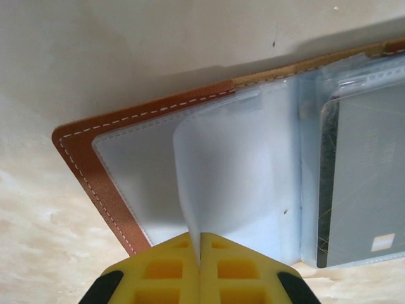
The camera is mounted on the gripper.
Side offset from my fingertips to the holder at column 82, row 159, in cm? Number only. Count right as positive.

-4.2

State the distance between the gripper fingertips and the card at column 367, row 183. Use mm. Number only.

64

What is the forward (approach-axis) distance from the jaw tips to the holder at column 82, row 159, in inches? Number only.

0.3

